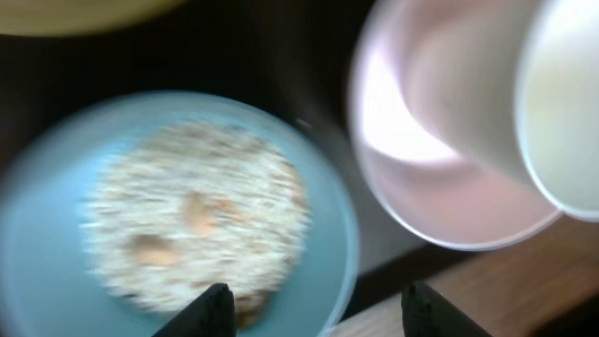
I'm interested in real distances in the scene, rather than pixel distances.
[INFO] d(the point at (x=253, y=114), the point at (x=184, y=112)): 2.8 cm
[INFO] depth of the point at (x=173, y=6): 14.8 cm
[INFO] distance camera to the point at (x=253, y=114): 16.0 cm
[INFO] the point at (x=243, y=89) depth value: 16.1 cm
